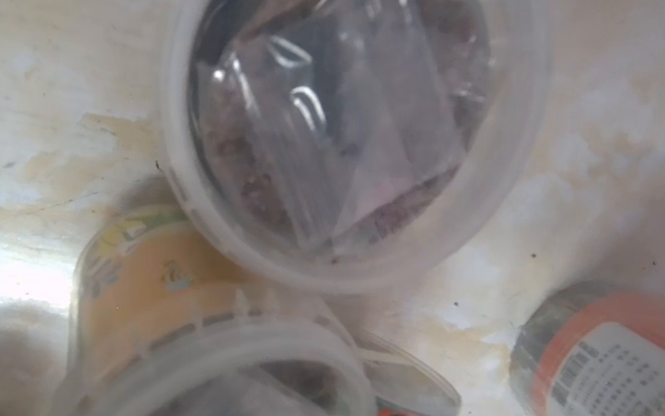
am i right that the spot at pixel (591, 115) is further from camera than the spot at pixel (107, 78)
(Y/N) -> Y
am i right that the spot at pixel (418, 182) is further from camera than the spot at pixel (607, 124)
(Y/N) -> N
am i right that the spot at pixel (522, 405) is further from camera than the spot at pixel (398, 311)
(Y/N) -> Y
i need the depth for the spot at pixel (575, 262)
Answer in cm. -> roughly 19.8cm
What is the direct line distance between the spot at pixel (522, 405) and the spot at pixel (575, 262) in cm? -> roughly 6.3cm
